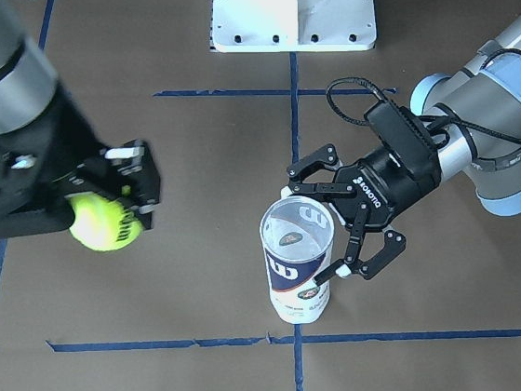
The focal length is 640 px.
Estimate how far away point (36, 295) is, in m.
0.841
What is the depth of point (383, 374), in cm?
82.3
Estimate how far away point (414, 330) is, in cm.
84.7
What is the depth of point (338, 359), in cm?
82.2
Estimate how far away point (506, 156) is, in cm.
71.6
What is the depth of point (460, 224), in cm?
91.7
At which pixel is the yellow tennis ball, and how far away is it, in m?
(100, 223), 0.569 m
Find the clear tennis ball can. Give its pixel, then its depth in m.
(298, 232), 0.756 m
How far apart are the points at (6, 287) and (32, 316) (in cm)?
5.7
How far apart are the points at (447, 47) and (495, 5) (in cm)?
12.7
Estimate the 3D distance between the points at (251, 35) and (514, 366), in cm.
64.2
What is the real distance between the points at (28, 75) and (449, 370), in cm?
59.3
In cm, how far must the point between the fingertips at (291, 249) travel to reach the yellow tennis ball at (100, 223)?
20.2
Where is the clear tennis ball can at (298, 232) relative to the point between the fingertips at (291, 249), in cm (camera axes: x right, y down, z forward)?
0.3, -2.2, 6.4
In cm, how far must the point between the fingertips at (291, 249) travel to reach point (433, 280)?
26.2
